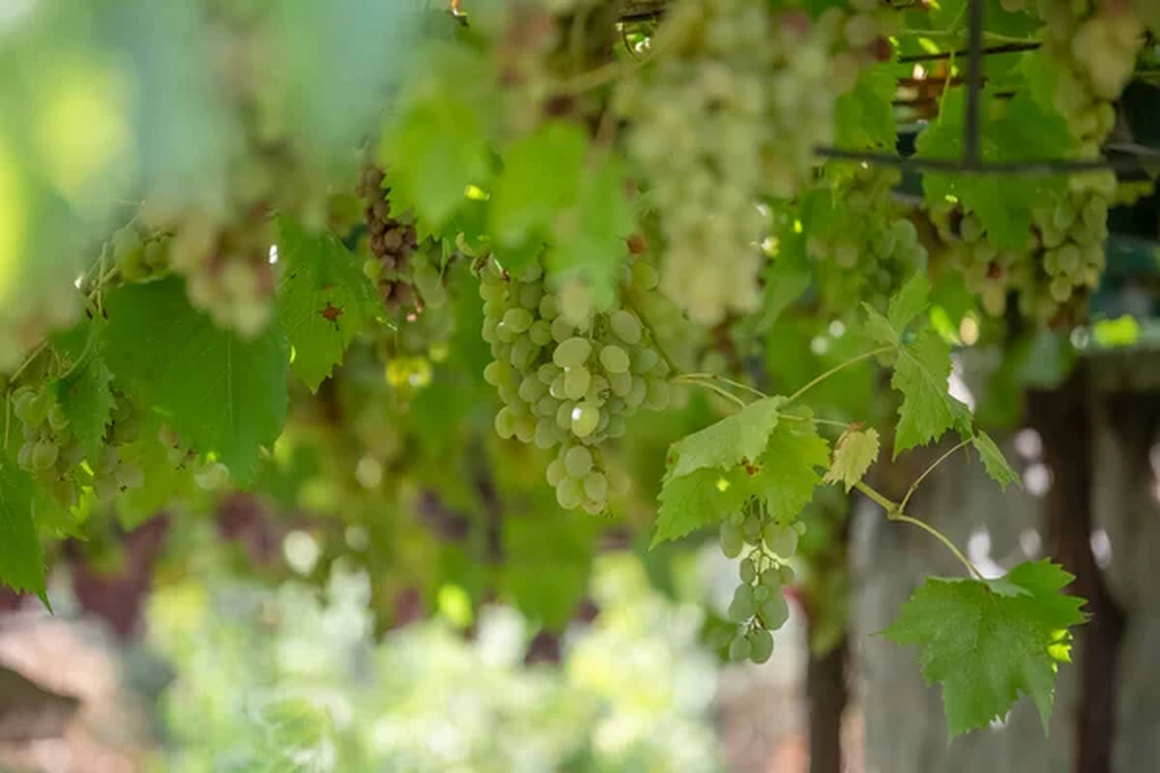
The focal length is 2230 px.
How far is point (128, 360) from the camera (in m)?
1.47
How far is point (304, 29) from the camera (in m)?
0.89
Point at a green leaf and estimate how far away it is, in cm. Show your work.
Pixel: (198, 373)
Edges: (109, 296), (275, 439)
Size in the image = sqrt((275 - 109)^2 + (439 - 296)^2) = 219 px
Real size: about 14.5 cm
Distance from the camera = focal length * real size / size in the image = 2230 * 14.5 / 219 = 147.6 cm
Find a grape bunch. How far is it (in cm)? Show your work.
Pixel: (569, 377)
Edges: (530, 265), (606, 505)
Size in the image = sqrt((606 - 530)^2 + (505 - 265)^2) = 252 px
Real size: about 16.3 cm
Distance from the camera = focal length * real size / size in the image = 2230 * 16.3 / 252 = 144.2 cm
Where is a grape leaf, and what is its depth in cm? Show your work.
Pixel: (990, 640)
Edges: (923, 665), (1083, 601)
Size in the image = sqrt((1083 - 923)^2 + (665 - 601)^2) = 172 px
Real size: about 11.8 cm
Distance from the camera = focal length * real size / size in the image = 2230 * 11.8 / 172 = 153.0 cm
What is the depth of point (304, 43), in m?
0.89
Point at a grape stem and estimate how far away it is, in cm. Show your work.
Pixel: (921, 524)
Edges: (855, 484), (985, 578)
Size in the image = sqrt((985 - 855)^2 + (578 - 484)^2) = 160 px
Real size: about 11.1 cm
Distance from the camera = focal length * real size / size in the image = 2230 * 11.1 / 160 = 154.7 cm
